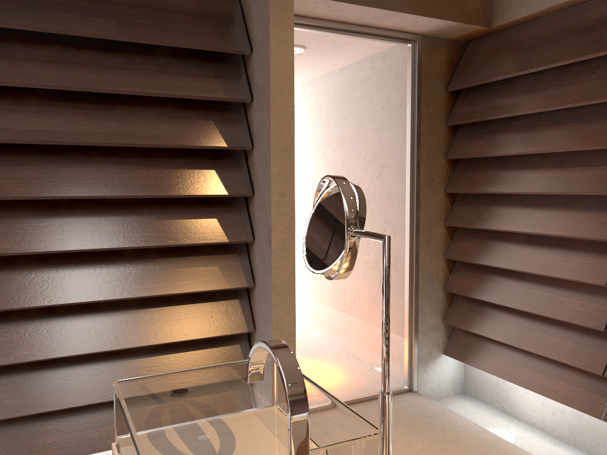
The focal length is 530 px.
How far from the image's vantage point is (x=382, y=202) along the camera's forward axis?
113 inches

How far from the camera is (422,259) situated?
2972 mm

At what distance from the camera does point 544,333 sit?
249 cm

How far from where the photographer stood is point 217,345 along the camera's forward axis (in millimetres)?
2198

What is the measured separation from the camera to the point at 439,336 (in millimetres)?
3063

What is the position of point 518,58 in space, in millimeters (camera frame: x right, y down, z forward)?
(1046, -824, 2559)

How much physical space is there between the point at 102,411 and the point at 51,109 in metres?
1.14

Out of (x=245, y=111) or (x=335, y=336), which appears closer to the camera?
(x=245, y=111)

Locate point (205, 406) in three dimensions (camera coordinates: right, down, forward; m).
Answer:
(-0.20, 0.37, 1.07)

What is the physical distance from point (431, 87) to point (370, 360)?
5.08 ft

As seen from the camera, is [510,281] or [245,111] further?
[510,281]

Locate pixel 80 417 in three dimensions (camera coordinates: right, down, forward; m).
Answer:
(-0.84, 0.71, 1.97)

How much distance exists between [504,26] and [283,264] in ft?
5.81

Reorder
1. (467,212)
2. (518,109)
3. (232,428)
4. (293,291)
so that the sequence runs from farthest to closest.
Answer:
(467,212)
(518,109)
(293,291)
(232,428)

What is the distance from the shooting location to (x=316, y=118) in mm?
2649

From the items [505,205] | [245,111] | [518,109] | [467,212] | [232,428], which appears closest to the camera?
[232,428]

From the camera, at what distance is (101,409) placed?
2011mm

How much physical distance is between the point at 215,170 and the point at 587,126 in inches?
62.8

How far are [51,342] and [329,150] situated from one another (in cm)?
154

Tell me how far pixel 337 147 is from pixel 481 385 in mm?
1614

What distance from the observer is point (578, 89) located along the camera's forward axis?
2.27m

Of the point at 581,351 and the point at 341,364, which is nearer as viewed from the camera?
the point at 581,351

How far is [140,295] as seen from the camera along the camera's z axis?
1976 mm
